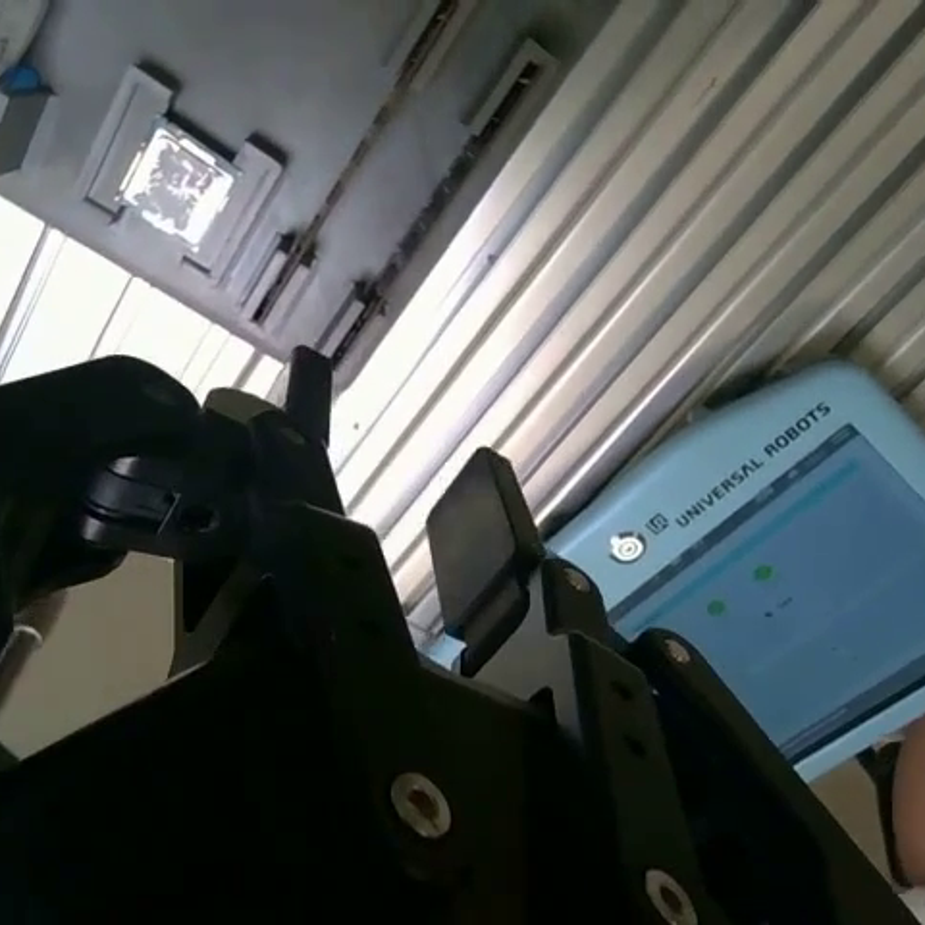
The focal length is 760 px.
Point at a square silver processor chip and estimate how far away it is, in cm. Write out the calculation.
Location: (178, 184)
Edge pixels: (135, 157), (220, 212)
Span in the image = √((220 - 135)² + (212 - 157)²) = 101 px
Actual span ≈ 3.7 cm
Depth = focal length · actual span / span in the image = 760 · 3.7 / 101 = 27.8 cm
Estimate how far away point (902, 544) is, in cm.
35.6
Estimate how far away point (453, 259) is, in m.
0.32
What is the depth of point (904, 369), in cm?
34.7
